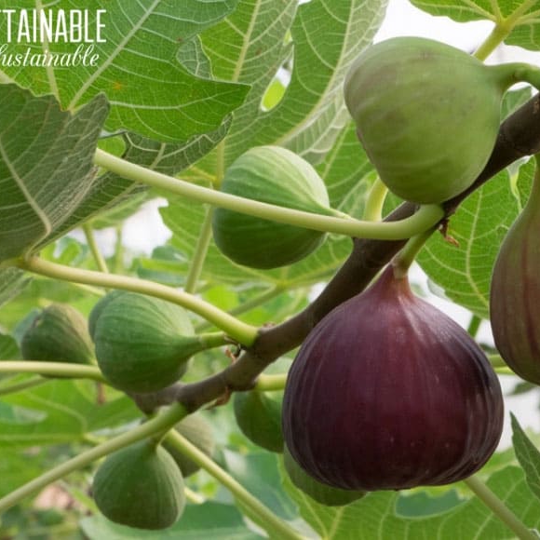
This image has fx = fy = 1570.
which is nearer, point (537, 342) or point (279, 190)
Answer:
point (537, 342)
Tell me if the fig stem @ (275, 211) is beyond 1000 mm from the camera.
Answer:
no
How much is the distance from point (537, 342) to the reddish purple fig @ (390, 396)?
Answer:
around 38 mm
